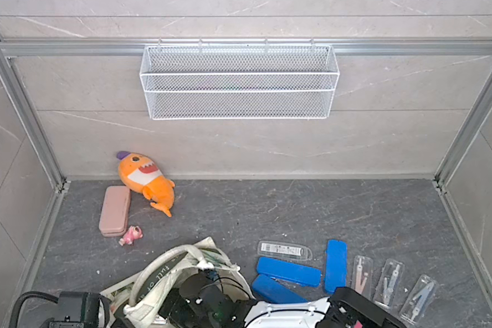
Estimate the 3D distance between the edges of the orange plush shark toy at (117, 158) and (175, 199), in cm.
21.2
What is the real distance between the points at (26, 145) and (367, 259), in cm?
95.7
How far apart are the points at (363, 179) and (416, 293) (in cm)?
39.6
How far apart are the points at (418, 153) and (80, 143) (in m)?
0.99
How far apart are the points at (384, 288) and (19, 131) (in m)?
1.02
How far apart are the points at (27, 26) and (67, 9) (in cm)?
10.8
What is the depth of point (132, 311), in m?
0.72
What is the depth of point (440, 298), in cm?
98.2
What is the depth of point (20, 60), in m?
0.98
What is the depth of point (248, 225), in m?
1.12
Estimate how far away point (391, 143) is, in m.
1.18
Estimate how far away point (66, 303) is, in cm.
59.0
